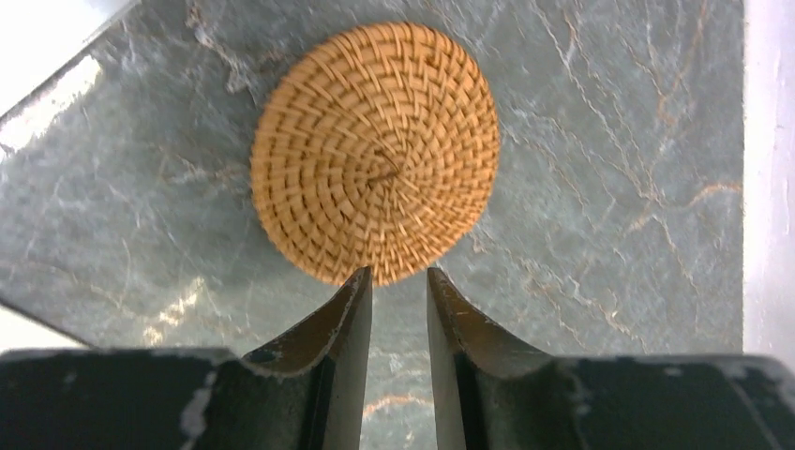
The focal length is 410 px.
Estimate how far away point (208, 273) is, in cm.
13.6
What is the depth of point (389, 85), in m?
0.135
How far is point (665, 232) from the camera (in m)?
0.283
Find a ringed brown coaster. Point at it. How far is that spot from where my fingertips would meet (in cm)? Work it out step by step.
Where the fingertips would meet: pixel (398, 276), depth ≈ 14.9 cm
Ringed brown coaster: pixel (376, 149), depth ≈ 14.1 cm
Ahead = object depth − fingertip depth = 14.1 − 14.9 = -0.8 cm
Right of the fingertips ≈ -0.8 cm
Down from the fingertips ≈ -4.5 cm
Distance = √(ahead² + right² + down²) = √((-0.8)² + (-0.8)² + (-4.5)²) = 4.6 cm
